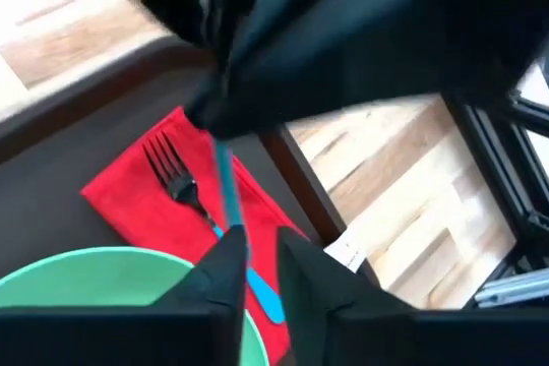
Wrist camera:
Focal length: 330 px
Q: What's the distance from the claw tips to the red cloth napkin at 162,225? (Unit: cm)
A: 18.2 cm
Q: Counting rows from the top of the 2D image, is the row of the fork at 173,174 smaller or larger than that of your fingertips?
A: Smaller
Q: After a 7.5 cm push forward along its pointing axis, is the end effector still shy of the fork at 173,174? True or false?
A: True
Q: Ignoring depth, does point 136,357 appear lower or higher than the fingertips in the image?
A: Lower
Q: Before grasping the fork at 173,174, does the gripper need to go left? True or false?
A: True
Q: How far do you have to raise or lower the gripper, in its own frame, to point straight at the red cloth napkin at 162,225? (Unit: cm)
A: 7.0 cm down
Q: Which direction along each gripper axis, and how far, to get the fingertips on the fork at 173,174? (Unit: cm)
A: 6.3 cm left, 3.1 cm down, 16.9 cm forward
